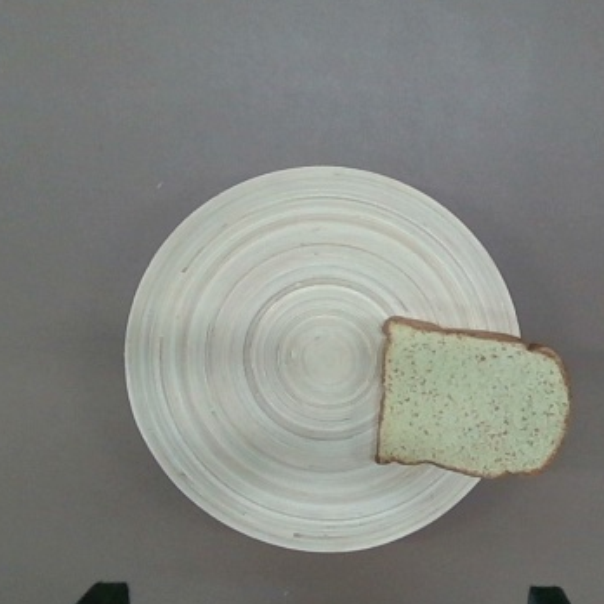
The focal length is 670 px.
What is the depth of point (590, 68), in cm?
49.9
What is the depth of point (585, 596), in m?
0.595
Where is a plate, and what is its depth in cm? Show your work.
Location: (266, 356)
Edges: (262, 540), (365, 173)
Size in pixels = √((365 − 262)² + (540 − 173)²) = 381 px
Physical size ≈ 29.9 cm
Distance from the camera = focal length × physical size ÷ size in pixels = 670 × 29.9 ÷ 381 = 52.6 cm
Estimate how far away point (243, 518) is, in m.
0.540
